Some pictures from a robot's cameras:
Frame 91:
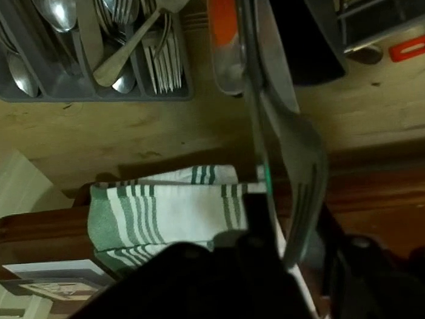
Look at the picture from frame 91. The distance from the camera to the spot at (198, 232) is 50 centimeters.
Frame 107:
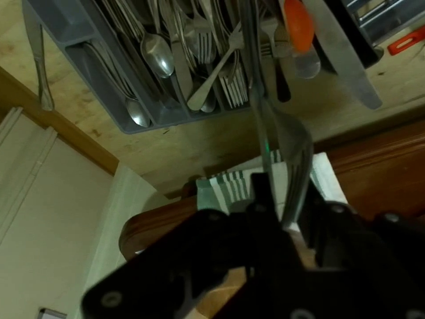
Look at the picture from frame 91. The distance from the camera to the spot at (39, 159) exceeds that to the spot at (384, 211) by 30 centimeters.
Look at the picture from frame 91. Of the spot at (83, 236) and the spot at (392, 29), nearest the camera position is the spot at (392, 29).
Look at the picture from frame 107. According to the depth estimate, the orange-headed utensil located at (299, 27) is 29 centimeters from the camera.
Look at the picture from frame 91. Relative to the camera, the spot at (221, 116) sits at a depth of 58 centimeters.
